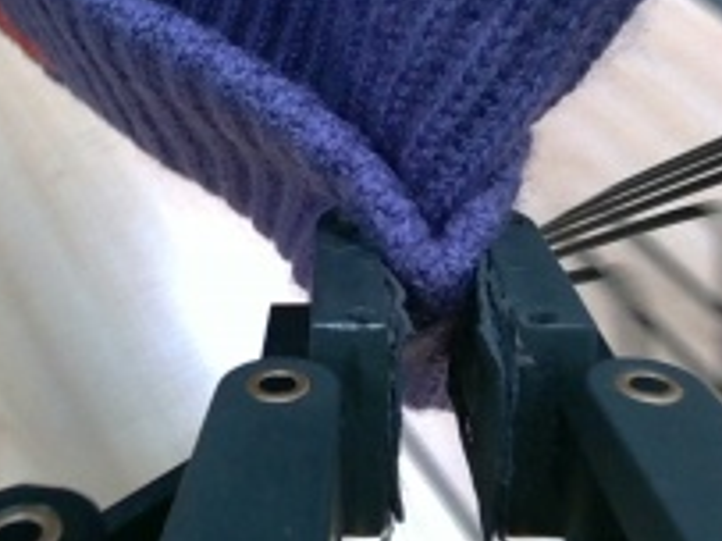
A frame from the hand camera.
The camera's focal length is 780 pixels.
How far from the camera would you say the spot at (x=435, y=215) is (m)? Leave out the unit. 0.079
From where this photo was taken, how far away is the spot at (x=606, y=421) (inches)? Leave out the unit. 2.5
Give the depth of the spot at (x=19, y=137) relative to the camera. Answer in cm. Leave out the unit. 40.5
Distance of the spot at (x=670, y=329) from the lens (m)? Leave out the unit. 0.352
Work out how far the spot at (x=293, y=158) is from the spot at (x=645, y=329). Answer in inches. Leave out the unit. 11.9
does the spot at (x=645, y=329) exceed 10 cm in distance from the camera Yep
